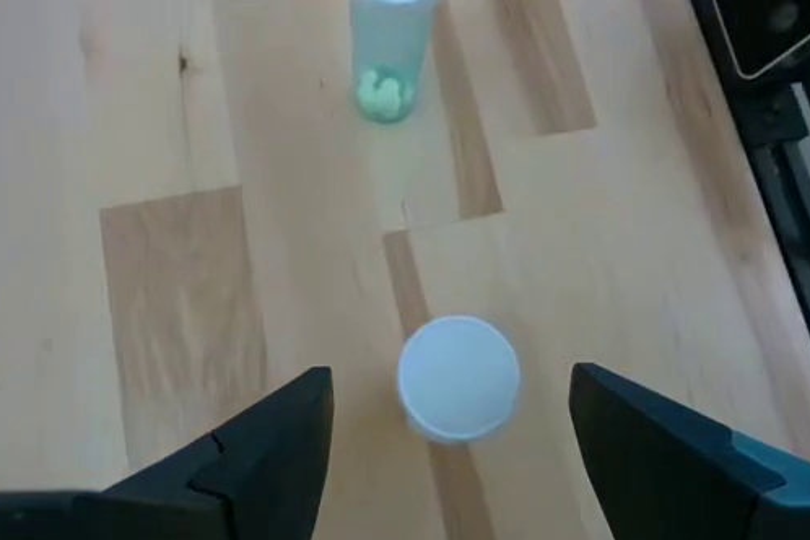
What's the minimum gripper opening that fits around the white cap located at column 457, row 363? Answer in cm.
2.7 centimetres.
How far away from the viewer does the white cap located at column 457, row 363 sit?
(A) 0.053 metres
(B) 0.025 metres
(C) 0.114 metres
C
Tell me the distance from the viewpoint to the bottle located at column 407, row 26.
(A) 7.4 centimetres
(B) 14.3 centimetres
B
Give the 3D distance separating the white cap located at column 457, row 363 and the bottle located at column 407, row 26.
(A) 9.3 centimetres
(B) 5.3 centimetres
A
